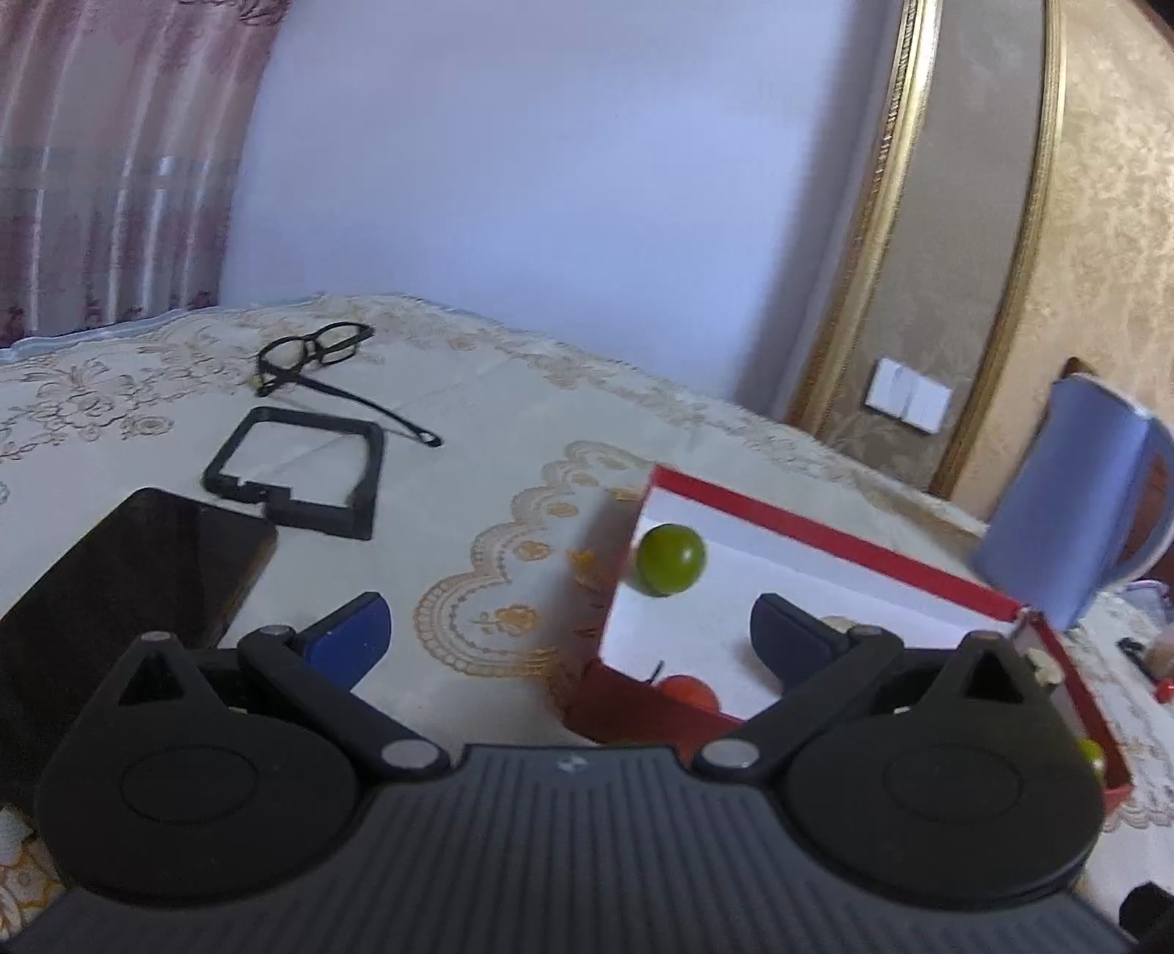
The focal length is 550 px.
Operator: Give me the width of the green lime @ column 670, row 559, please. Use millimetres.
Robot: about 33 mm
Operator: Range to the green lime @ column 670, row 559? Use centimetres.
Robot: about 25.3 cm
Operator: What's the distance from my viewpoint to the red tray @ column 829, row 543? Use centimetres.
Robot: about 31.5 cm
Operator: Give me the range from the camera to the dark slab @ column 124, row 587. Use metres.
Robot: about 0.143 m
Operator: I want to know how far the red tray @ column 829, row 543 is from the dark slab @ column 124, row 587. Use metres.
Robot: about 0.365 m
